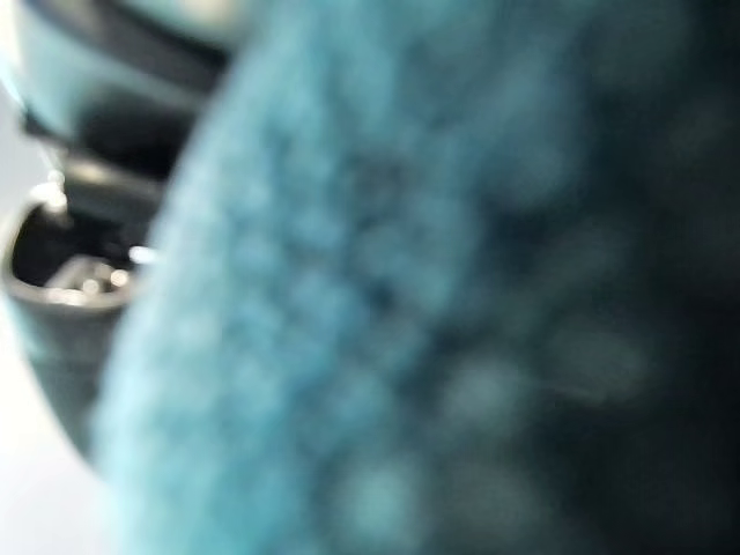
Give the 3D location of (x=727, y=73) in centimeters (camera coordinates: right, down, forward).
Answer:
(3.4, -2.0, 3.2)

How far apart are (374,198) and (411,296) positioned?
1.4 cm

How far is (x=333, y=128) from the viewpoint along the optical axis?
0.061 m

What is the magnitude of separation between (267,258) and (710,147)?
0.053m

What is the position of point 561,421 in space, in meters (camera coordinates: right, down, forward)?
(0.018, 0.012, 0.032)

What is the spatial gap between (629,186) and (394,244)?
0.025 m

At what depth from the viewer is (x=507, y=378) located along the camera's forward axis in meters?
0.033

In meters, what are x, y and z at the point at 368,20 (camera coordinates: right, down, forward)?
(0.000, -0.051, 0.066)

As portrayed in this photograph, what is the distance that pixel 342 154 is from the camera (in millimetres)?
49

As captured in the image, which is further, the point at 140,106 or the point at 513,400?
the point at 140,106

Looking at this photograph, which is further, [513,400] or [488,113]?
[488,113]

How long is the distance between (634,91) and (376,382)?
0.138 ft

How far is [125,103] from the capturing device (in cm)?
7.0

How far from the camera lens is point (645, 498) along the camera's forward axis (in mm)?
29

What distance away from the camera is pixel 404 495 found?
0.039 m

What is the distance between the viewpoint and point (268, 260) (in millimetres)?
53

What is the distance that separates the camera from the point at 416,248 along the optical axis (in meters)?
0.044

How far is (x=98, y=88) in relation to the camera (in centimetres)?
5.3

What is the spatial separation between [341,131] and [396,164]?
24mm

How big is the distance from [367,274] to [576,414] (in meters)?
0.027
